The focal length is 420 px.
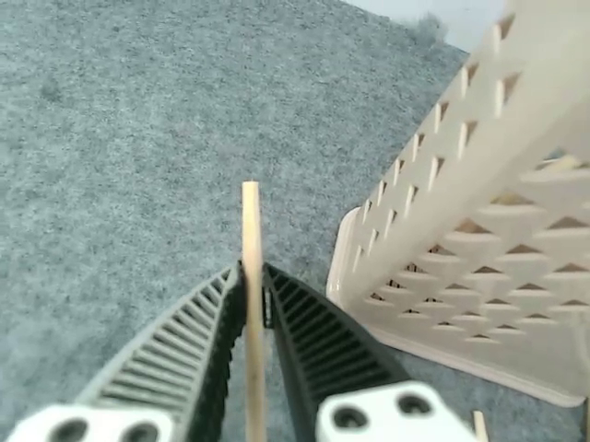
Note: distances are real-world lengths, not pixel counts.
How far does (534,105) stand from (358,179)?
167mm

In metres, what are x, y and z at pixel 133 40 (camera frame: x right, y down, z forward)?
(-0.106, -0.120, 0.274)

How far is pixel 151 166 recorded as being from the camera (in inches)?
8.72

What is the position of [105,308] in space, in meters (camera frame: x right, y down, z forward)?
(-0.080, 0.036, 0.176)

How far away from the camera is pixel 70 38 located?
0.261m

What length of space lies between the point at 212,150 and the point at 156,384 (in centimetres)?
17.2

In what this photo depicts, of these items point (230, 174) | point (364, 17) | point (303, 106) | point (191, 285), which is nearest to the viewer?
point (191, 285)

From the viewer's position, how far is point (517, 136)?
0.090 metres

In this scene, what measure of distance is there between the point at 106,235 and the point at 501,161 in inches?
6.63

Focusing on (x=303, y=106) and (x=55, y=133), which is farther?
(x=303, y=106)

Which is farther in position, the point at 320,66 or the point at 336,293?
the point at 320,66

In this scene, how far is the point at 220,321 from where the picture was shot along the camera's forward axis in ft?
0.332

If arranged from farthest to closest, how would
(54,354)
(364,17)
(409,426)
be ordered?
(364,17)
(54,354)
(409,426)

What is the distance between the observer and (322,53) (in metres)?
0.313

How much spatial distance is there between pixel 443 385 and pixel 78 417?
0.165 m

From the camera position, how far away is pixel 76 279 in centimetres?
18.0

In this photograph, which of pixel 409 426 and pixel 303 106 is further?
pixel 303 106

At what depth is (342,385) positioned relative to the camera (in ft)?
0.273

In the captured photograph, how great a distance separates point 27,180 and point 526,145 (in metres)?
0.210

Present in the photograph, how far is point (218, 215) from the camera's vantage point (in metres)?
0.215

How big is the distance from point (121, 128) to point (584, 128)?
21.6 centimetres

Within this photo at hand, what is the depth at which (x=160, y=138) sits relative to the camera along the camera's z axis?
0.234 meters

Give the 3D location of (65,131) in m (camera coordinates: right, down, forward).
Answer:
(-0.121, -0.049, 0.221)
